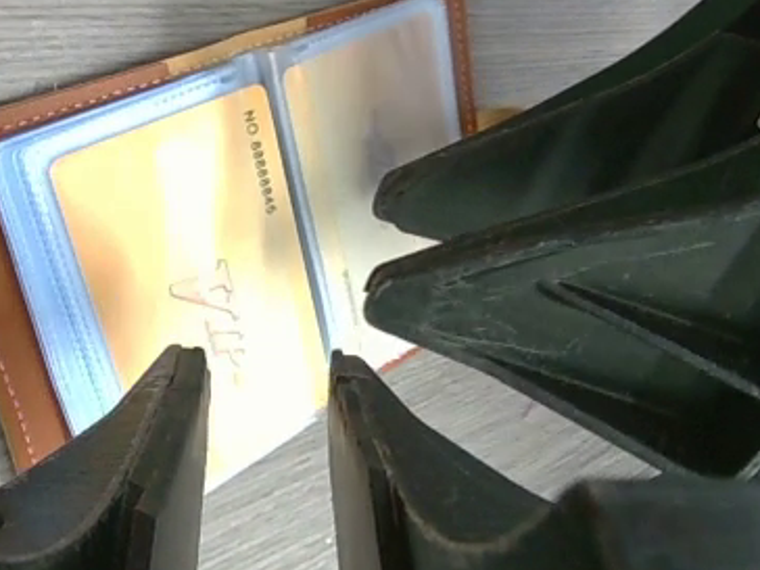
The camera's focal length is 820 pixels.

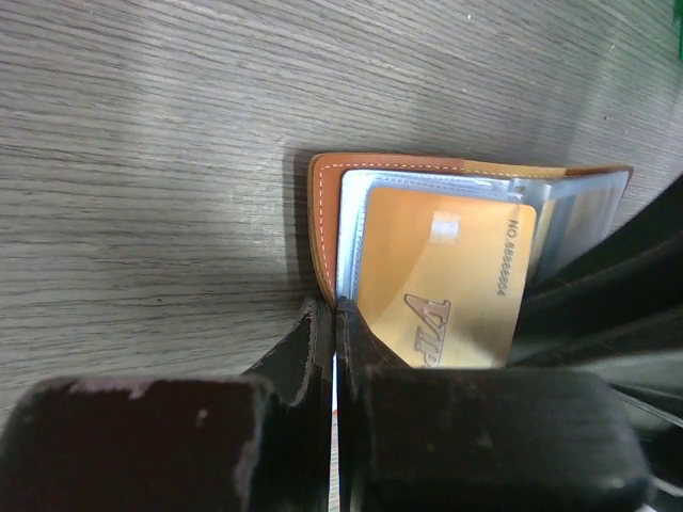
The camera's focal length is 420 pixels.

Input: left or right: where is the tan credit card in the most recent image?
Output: right
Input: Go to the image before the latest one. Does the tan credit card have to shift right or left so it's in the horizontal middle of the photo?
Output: right
